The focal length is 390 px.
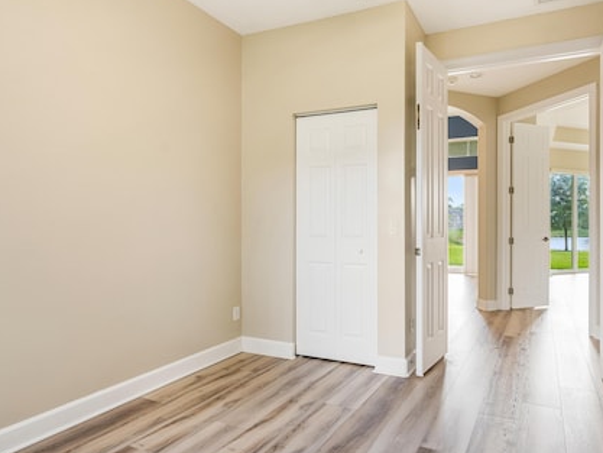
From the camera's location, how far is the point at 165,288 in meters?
3.19

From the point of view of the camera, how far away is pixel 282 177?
3.70 m

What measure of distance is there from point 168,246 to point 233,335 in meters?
1.12

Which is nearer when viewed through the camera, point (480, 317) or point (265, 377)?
point (265, 377)

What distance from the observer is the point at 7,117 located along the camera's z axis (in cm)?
233

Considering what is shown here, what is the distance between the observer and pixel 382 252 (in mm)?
3194

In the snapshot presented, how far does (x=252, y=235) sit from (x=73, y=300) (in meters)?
1.60

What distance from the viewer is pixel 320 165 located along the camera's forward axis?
11.6ft

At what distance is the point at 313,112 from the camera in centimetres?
353

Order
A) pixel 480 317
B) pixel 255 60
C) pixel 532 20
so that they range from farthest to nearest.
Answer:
pixel 480 317, pixel 255 60, pixel 532 20

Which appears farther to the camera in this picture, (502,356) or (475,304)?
(475,304)

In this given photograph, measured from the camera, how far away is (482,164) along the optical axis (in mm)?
5175

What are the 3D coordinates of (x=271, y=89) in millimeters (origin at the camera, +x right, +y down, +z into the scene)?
(-257, -1295, 3744)

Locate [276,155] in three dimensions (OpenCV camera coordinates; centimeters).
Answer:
(-20, -67, 372)

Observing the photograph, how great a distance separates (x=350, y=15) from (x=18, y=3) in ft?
7.40

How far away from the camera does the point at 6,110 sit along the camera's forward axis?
7.64ft

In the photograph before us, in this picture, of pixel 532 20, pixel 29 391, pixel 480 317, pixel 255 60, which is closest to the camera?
pixel 29 391

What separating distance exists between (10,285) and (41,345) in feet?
1.26

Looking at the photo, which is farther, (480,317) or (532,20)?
(480,317)

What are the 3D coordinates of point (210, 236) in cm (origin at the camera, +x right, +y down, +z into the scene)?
(-77, 9, 359)

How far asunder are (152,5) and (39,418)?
282 cm

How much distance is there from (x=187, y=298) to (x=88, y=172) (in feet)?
4.02

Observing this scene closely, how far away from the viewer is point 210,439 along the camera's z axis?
2347mm
